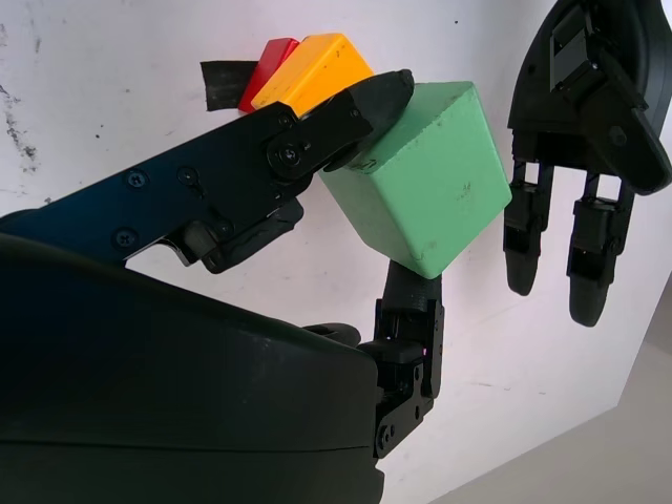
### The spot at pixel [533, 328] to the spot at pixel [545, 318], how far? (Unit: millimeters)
Just about 22 millimeters.

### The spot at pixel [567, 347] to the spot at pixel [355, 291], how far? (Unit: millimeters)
Just about 425 millimeters.

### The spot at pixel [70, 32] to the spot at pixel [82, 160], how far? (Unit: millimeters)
Just about 69 millimeters.

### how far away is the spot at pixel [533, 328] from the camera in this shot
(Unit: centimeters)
Maybe 56.0 centimeters.

